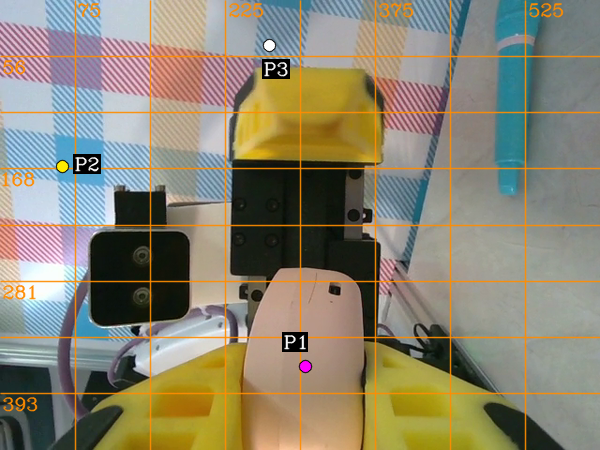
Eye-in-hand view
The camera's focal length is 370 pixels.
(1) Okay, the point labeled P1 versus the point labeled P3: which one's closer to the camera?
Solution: point labeled P1
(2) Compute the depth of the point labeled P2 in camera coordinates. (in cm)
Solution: 68.9
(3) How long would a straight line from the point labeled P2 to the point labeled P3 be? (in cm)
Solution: 44.6
